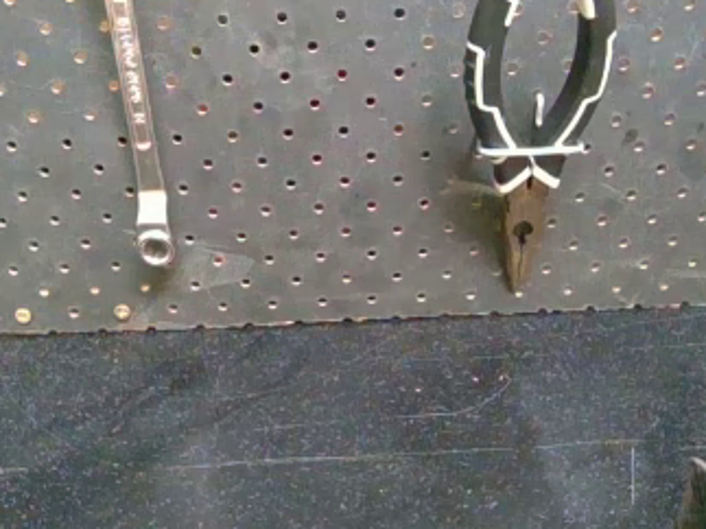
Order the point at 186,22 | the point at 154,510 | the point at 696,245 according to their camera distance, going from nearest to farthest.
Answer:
1. the point at 154,510
2. the point at 186,22
3. the point at 696,245

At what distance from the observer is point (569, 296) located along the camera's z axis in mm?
382

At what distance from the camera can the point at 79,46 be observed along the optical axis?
0.998 ft

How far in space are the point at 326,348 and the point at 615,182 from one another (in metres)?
0.164

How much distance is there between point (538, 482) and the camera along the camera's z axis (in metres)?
0.291

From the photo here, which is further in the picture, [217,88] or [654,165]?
[654,165]

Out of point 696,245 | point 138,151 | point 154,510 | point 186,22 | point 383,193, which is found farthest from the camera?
point 696,245

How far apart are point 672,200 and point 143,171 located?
260mm

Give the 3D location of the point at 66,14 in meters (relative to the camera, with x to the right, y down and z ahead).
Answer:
(-0.124, -0.109, 0.297)

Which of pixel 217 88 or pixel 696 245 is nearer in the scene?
pixel 217 88

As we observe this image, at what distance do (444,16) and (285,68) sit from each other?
74 mm

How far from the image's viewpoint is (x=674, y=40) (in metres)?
0.322

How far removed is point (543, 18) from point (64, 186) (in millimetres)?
235

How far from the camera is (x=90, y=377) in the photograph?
0.342 m

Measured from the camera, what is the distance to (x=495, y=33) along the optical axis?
0.898ft

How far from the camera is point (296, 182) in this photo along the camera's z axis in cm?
34.1

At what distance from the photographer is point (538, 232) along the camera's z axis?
34.6cm

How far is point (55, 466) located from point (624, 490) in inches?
9.15

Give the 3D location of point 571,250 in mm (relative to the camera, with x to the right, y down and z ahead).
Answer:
(111, -8, 369)

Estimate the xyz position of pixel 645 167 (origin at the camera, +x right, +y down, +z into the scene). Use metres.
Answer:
(0.142, -0.048, 0.350)

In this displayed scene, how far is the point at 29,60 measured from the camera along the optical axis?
0.305 m

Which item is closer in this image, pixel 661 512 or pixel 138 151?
pixel 661 512

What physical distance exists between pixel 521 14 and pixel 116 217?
0.693 feet
